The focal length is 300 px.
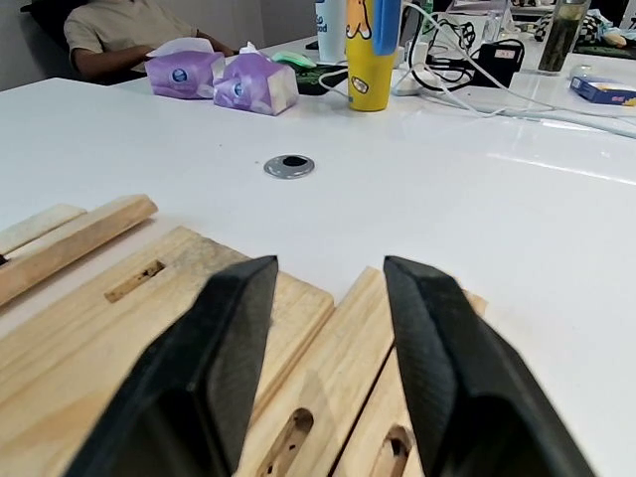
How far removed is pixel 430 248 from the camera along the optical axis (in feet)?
0.790

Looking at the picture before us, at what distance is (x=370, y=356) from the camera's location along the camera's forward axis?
5.84 inches

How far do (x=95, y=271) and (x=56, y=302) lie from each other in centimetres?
5.5

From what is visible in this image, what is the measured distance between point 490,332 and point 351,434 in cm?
8.7

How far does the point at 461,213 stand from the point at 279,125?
30.5cm

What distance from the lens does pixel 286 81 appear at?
50.8 cm

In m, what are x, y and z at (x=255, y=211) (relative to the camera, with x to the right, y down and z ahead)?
(-0.062, -0.040, 0.284)

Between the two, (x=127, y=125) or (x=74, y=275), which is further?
(x=127, y=125)

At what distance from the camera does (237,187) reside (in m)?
0.316

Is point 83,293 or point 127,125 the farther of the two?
point 127,125

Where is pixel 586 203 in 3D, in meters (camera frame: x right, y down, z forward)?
(0.252, -0.048, 0.286)

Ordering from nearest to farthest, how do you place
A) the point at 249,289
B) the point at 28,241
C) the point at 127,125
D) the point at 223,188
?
the point at 249,289, the point at 28,241, the point at 223,188, the point at 127,125

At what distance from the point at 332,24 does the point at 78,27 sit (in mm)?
1081

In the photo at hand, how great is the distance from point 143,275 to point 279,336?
0.342ft

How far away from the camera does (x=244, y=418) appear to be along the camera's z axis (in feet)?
0.243

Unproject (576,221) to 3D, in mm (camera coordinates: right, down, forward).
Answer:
(225, -29, 266)

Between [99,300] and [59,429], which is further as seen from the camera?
[99,300]

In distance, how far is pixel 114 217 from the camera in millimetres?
243

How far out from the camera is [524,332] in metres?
0.183

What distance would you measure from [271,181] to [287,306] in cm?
19.5

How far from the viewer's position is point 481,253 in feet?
0.771

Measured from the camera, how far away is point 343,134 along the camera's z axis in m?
0.430

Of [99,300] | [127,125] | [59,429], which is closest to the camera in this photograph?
[59,429]
